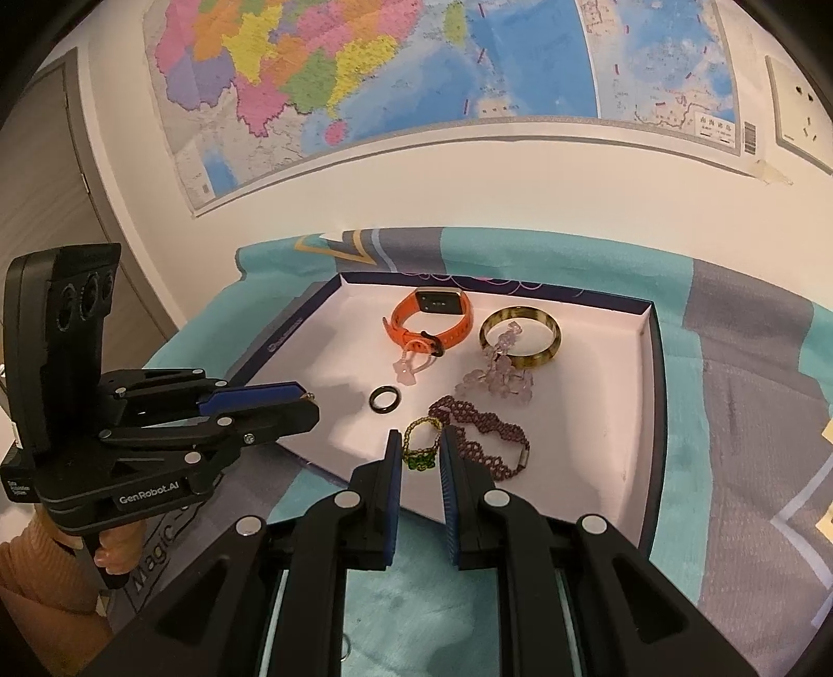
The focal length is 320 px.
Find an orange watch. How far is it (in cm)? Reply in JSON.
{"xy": [429, 299], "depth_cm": 26.9}
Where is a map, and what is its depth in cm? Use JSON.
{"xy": [253, 113], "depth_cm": 30.4}
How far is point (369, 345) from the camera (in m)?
0.269
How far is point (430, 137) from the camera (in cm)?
25.6
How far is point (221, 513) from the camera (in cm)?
17.9
